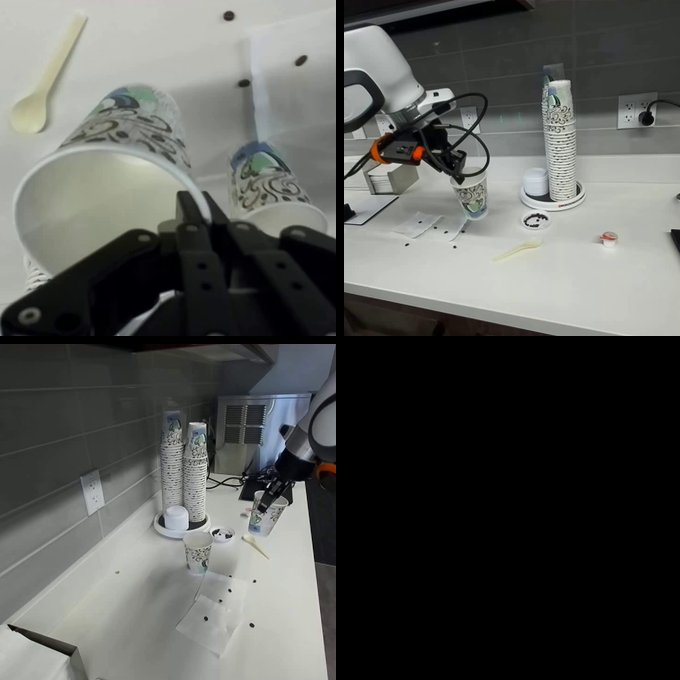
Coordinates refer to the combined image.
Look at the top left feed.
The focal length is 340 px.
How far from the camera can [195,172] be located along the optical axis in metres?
0.426

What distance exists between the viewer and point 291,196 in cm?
31.6

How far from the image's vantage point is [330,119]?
0.383 m

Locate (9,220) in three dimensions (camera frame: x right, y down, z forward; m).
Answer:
(-0.230, 0.077, 0.477)

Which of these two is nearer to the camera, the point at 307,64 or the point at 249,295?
the point at 249,295

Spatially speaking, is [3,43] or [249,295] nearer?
[249,295]

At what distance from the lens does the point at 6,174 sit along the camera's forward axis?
16.45 inches

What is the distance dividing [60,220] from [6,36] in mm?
215

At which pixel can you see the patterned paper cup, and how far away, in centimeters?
(130, 121), 16.0 centimeters

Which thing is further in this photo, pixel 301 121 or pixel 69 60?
pixel 301 121

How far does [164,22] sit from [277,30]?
0.101m

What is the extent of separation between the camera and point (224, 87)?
0.351 m

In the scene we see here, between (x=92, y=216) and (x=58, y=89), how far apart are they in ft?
0.636

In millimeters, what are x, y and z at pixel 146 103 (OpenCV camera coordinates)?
(-12, -37, 192)

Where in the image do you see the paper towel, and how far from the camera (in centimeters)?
(315,81), 35.2 centimeters

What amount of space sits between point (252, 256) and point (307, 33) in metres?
0.278

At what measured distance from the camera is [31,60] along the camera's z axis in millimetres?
321

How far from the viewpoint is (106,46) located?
316 mm

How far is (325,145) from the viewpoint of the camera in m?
0.408
